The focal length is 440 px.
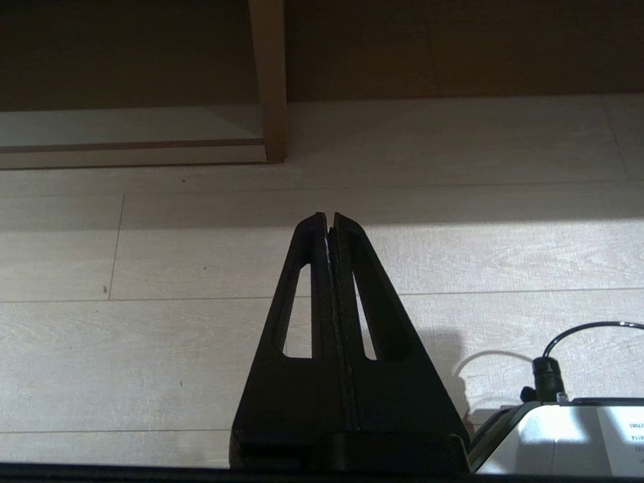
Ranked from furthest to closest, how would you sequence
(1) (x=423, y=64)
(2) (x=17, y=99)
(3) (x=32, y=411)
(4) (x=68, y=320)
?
(1) (x=423, y=64) → (2) (x=17, y=99) → (4) (x=68, y=320) → (3) (x=32, y=411)

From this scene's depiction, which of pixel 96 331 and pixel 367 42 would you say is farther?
pixel 367 42

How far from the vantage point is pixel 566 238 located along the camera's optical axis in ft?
2.487

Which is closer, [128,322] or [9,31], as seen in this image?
[128,322]

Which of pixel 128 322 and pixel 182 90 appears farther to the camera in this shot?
pixel 182 90

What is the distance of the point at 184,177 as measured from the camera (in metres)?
0.771

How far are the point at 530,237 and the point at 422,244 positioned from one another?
18.2cm

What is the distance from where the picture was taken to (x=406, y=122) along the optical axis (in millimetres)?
834

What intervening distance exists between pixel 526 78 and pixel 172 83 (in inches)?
26.49

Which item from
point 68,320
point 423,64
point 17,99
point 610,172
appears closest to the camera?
point 68,320

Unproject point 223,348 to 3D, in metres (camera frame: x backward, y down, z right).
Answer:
(-0.661, 0.164, -0.152)

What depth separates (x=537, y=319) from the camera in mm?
704

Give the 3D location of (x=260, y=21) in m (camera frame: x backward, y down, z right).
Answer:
(-0.512, -0.259, -0.073)

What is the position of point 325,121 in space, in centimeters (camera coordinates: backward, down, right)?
(-82.9, -22.7, 0.6)

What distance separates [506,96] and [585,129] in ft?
0.496

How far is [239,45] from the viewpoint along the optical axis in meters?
0.787

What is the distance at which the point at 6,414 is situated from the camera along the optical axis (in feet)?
1.986

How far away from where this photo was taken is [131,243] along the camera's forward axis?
718 millimetres

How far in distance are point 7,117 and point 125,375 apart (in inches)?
19.34

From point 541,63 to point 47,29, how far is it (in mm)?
955

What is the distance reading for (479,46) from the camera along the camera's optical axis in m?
0.909

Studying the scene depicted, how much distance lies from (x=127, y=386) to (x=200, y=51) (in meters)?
0.586

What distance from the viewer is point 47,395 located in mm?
619
